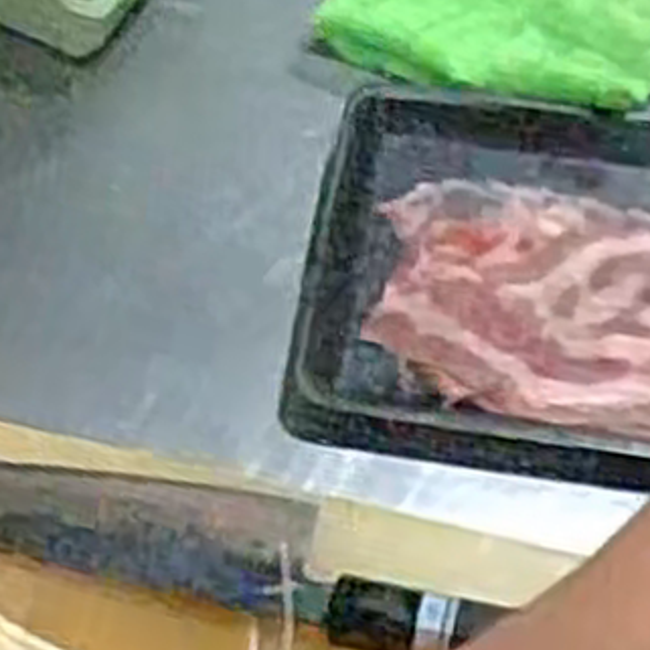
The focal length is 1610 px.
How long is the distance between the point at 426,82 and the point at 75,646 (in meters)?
0.28

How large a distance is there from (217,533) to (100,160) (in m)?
0.21

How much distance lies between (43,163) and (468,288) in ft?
0.68

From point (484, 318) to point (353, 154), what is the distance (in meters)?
0.10

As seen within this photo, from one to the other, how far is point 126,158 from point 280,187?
71 mm

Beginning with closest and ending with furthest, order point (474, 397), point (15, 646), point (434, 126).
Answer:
point (15, 646)
point (474, 397)
point (434, 126)

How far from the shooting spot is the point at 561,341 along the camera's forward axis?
0.64m

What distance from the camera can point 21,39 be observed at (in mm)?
728

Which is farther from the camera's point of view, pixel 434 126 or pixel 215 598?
pixel 434 126

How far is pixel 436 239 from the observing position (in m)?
0.66

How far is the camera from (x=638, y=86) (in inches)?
27.21

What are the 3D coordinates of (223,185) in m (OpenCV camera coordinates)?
(-0.046, -0.063, 0.725)

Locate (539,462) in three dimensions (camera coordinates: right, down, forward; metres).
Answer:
(0.082, 0.052, 0.620)

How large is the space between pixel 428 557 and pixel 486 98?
215mm

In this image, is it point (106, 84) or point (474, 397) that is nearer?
point (474, 397)

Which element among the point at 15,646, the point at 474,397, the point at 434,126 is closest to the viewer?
the point at 15,646

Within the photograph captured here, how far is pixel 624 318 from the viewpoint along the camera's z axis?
642 millimetres

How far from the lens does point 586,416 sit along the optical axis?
622 millimetres

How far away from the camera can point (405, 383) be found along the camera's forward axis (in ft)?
2.07

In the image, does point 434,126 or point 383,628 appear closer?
point 383,628

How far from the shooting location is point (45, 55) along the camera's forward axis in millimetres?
728

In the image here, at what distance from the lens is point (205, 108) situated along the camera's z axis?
0.73 meters

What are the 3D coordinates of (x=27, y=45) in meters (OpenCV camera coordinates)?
(-0.136, -0.127, 0.728)
